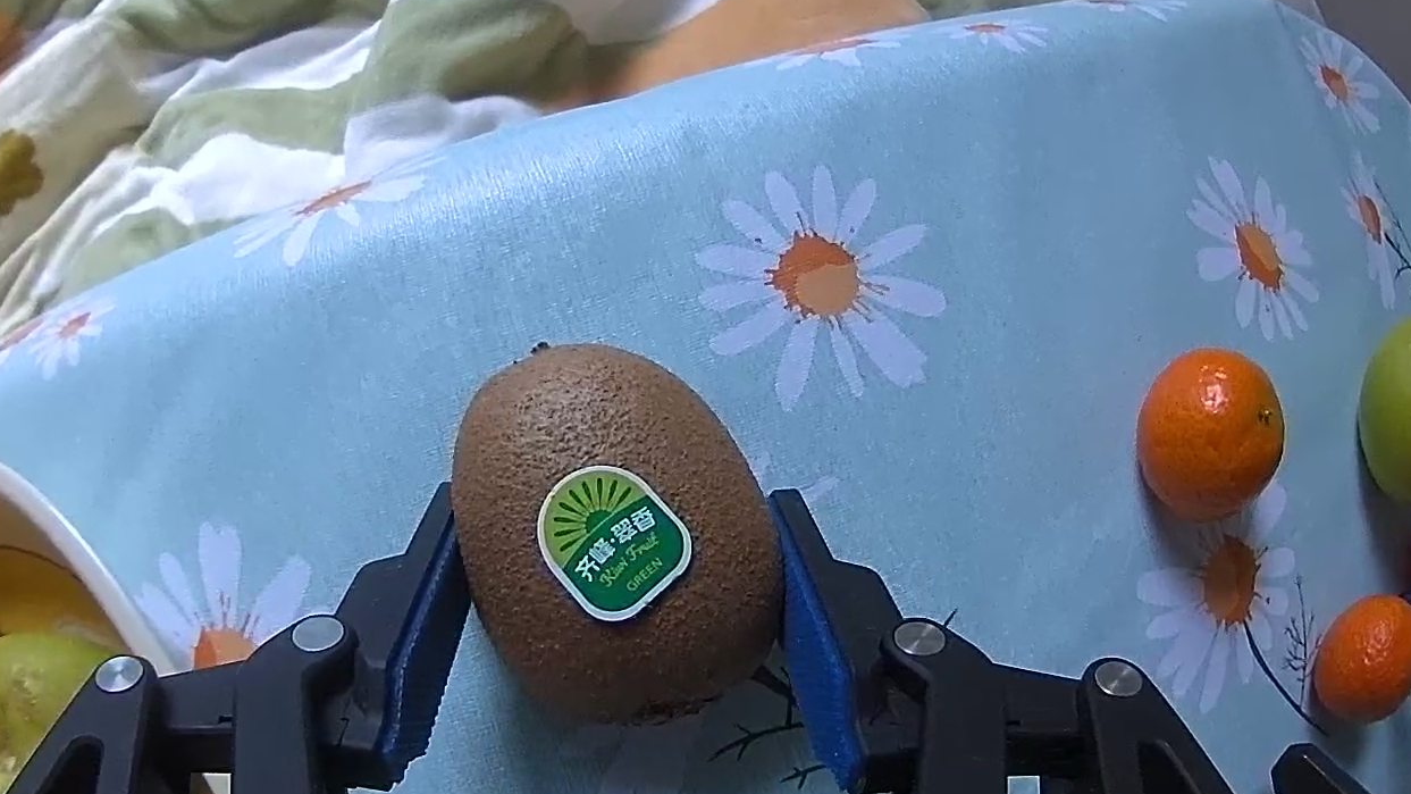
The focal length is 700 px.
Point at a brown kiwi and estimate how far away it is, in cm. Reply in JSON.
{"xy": [615, 538], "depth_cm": 9.1}
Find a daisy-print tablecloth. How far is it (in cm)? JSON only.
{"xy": [1024, 175], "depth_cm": 15.1}
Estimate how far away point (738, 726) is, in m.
0.111
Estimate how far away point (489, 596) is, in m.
0.096
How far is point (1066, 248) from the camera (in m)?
0.144
